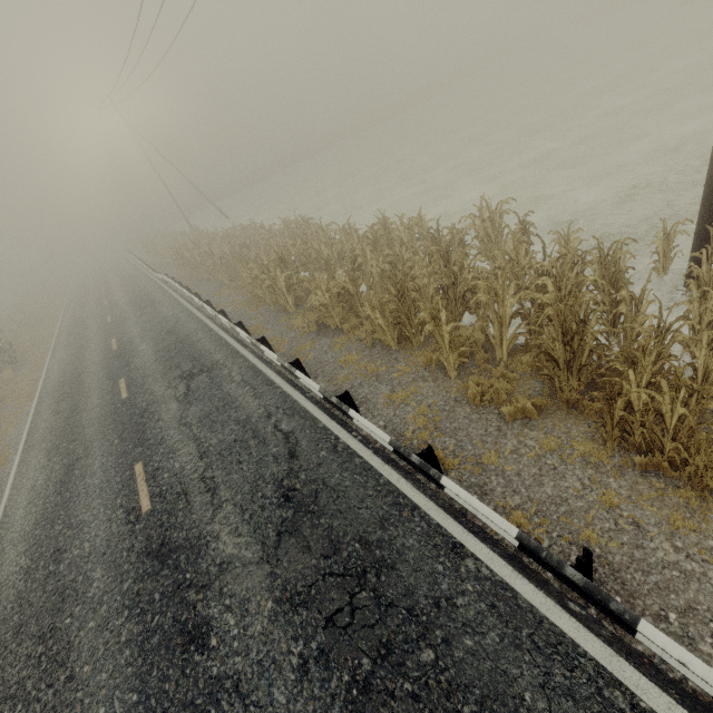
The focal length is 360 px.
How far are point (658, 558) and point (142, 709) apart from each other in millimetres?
6138

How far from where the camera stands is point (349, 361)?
8727 millimetres

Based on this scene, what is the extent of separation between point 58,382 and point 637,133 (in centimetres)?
2652

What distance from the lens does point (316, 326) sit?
10.8m

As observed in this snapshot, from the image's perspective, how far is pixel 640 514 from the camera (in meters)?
4.12

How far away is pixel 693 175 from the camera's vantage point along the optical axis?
10.3 meters

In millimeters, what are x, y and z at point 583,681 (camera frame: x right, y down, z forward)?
(2021, 2895, 3178)

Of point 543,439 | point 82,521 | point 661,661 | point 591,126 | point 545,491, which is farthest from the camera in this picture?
point 591,126

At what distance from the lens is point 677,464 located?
4199 millimetres

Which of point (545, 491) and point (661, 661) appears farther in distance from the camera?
point (545, 491)

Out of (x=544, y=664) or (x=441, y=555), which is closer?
(x=544, y=664)

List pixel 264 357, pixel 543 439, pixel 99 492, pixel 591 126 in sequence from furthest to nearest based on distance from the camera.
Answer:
pixel 591 126 > pixel 264 357 > pixel 99 492 > pixel 543 439

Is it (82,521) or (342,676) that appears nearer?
(342,676)

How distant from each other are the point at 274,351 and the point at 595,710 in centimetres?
857

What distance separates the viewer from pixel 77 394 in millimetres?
13336

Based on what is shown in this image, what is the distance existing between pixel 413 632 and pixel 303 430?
3.97 m

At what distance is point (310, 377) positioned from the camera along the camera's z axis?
8.20 m

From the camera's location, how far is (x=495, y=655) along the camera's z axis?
3.51 m

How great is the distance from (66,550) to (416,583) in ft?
23.0
